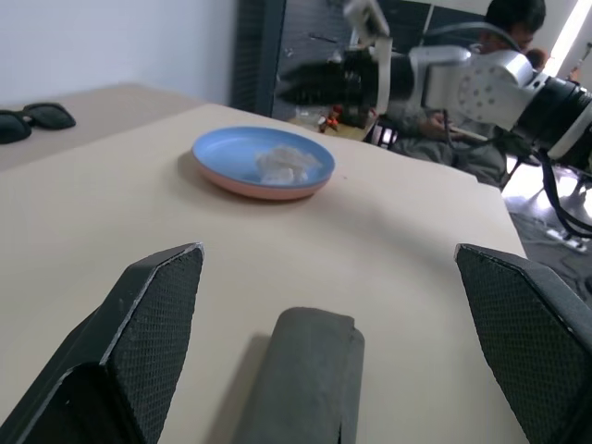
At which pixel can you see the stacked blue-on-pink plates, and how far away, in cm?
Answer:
(223, 156), 52 centimeters
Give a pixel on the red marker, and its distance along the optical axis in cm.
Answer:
I don't see any red marker in this image.
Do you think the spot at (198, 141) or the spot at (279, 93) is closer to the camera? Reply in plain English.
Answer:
The spot at (279, 93) is the nearer one.
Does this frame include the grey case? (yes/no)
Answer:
yes
